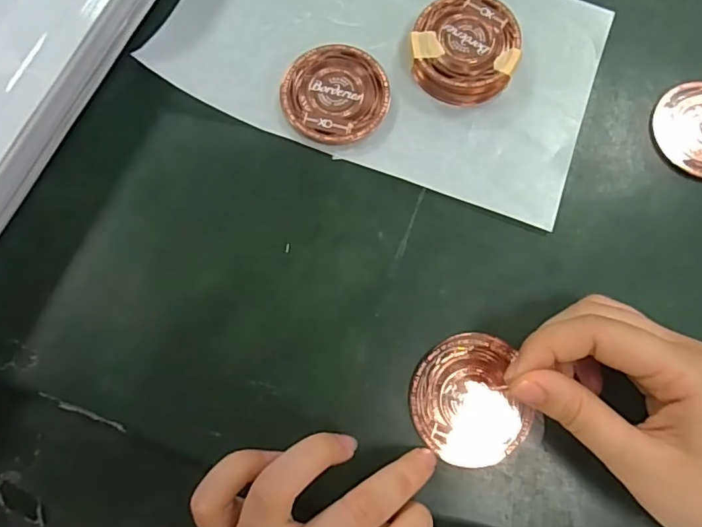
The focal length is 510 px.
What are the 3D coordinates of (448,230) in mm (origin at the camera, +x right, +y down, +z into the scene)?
(54, -18, 279)

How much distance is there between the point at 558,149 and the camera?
0.289 m

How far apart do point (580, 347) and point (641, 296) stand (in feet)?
0.302

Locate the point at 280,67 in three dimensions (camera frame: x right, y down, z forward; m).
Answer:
(-0.042, -0.117, 0.299)

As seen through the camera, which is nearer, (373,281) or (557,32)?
(373,281)

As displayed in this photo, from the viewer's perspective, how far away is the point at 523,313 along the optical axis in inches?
10.78

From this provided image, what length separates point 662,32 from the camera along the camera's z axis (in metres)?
0.307

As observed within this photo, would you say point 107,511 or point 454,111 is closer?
point 107,511

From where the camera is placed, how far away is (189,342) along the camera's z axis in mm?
270

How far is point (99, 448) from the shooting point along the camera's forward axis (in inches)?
10.46

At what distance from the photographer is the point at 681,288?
27.7 cm

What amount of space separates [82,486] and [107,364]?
59 mm

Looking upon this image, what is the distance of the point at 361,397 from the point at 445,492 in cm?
6.0

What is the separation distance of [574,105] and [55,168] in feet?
0.985

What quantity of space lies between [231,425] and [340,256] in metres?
0.101

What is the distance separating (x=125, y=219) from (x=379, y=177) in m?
0.141

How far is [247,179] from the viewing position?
283 millimetres

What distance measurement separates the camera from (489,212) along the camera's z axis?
28.0cm

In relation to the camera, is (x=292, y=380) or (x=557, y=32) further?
(x=557, y=32)

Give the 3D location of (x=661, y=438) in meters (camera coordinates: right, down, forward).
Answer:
(0.123, 0.069, 0.204)

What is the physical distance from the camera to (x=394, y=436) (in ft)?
0.849
